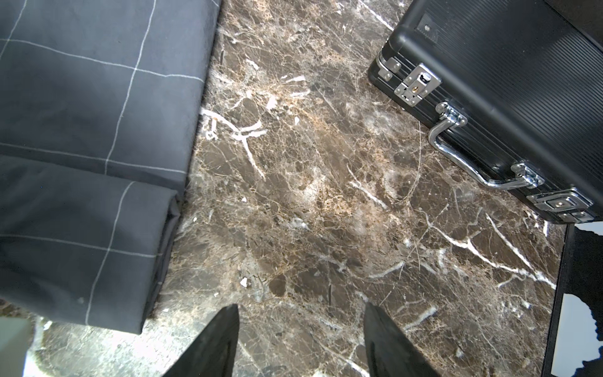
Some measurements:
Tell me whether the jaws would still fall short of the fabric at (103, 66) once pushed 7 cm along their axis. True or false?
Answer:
true
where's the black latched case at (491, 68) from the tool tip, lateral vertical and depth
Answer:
right: 19.3 cm; up: 9.8 cm; forward: 18.2 cm
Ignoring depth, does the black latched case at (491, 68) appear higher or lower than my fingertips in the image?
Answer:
higher
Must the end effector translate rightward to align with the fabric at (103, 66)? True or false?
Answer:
false
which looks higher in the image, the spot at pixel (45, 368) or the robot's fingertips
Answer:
the robot's fingertips
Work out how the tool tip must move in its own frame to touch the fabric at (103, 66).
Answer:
left: 18.1 cm; up: 9.9 cm; forward: 15.7 cm
